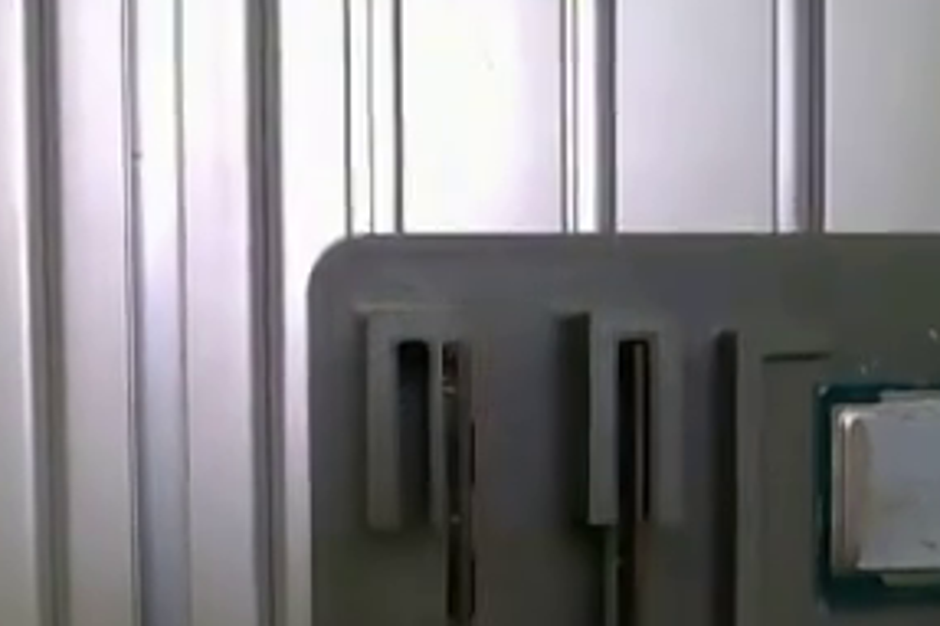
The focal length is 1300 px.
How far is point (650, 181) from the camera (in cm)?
23.4
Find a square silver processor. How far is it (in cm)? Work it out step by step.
Location: (921, 460)
Edge pixels: (920, 394), (920, 581)
Size in pixels = 581 - 394 = 187 px
Physical size ≈ 3.2 cm
Distance from the camera = focal length × physical size / size in pixels = 1300 × 3.2 / 187 = 22.2 cm
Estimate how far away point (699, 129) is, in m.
0.235
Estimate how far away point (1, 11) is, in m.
0.229
